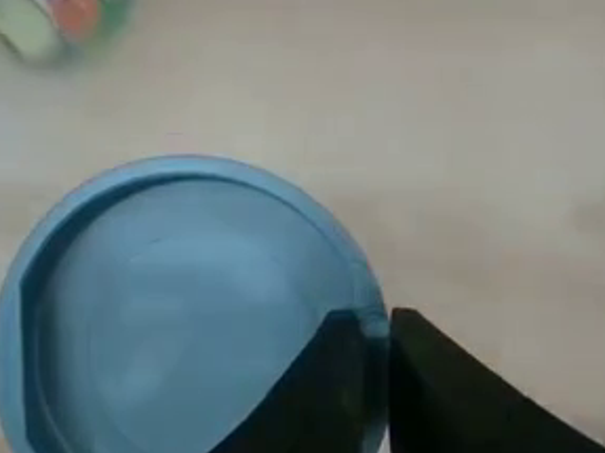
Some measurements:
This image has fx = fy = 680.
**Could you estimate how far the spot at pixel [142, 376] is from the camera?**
About 11.8 cm.

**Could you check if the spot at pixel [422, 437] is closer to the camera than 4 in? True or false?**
True.

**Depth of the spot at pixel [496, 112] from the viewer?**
About 22.6 cm.

